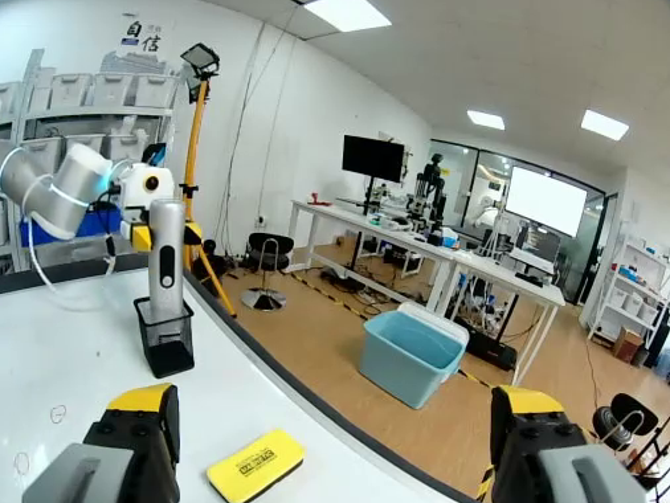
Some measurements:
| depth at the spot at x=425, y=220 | 10 feet |
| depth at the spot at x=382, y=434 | 4 feet |
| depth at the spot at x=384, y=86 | 12 feet |
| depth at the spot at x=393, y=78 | 11 feet |
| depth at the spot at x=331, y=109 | 11 feet |
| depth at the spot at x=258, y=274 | 9 feet |
